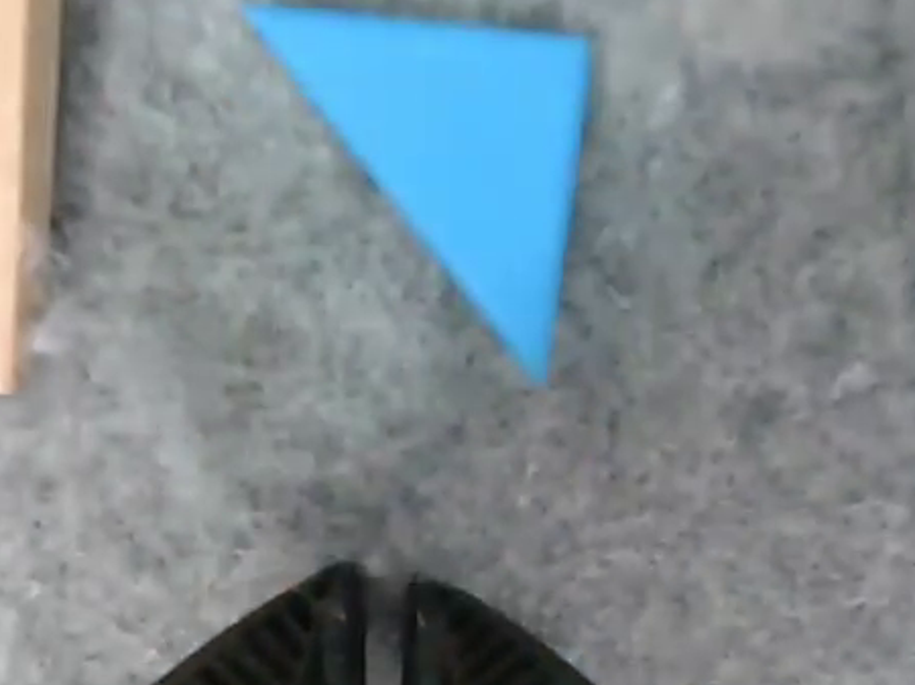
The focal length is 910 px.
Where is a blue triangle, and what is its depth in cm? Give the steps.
Position in the image: (468, 135)
Endpoints: (389, 196), (586, 39)
Span in pixels = sqrt((586 - 389)**2 + (196 - 39)**2) = 252 px
True span ~ 2.4 cm
Distance from the camera = focal length * true span / span in pixels = 910 * 2.4 / 252 = 8.7 cm
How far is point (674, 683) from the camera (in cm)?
12.3
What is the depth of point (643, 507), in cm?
11.4
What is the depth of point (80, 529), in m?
0.11
